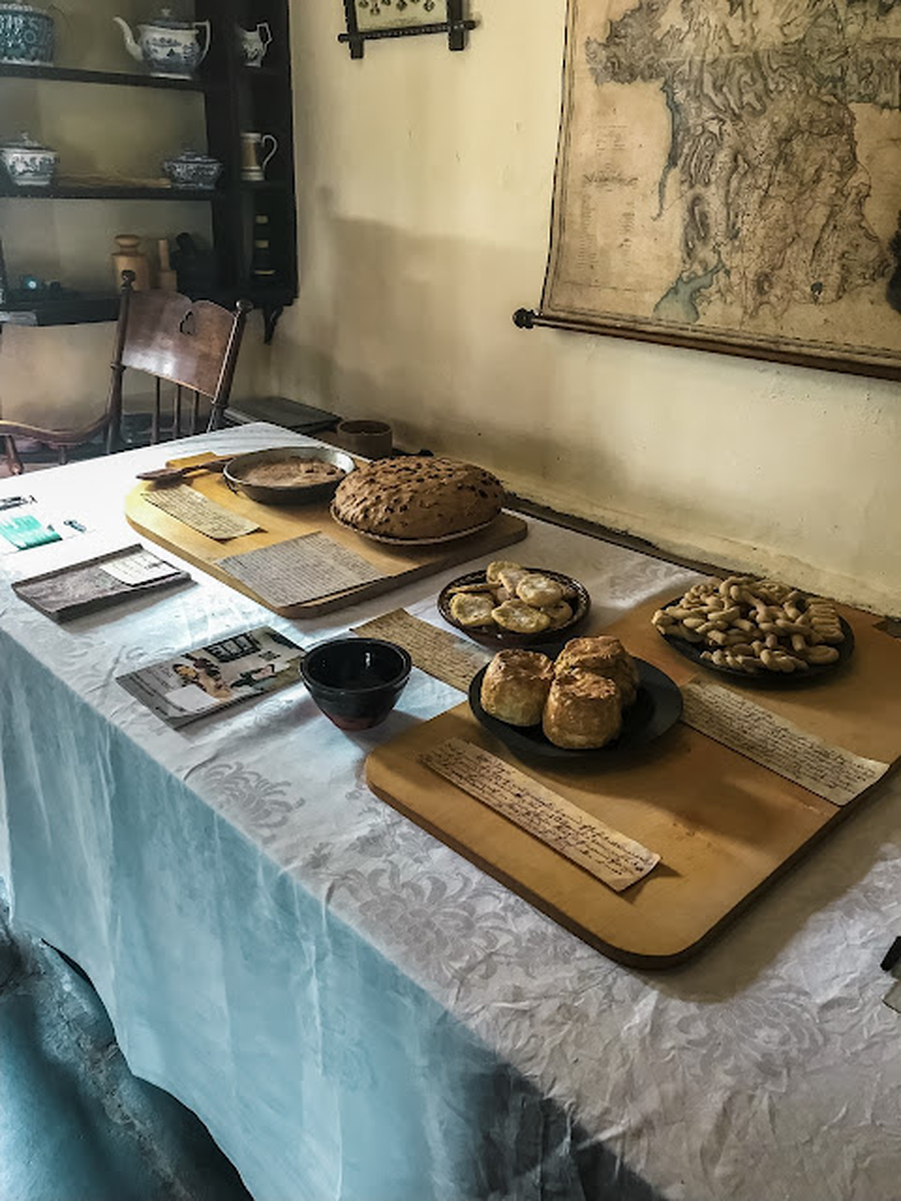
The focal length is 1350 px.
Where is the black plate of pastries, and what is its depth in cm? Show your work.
Position in the image: (575, 700)
Edges: (470, 699), (680, 704)
Span in the image = √((680 − 470)² + (704 − 699)²) = 210 px
Actual span ≈ 20.2 cm
Distance = focal length × actual span / span in the image = 1350 × 20.2 / 210 = 129.9 cm
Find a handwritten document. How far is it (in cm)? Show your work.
Position in the image: (543, 813)
Edges: (436, 747), (644, 875)
Span in the image = √((644 − 436)² + (875 − 747)²) = 244 px
Actual span ≈ 21.7 cm
Distance = focal length × actual span / span in the image = 1350 × 21.7 / 244 = 120.1 cm
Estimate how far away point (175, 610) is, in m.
1.576
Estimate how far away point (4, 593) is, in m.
1.608
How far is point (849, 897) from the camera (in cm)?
114.1
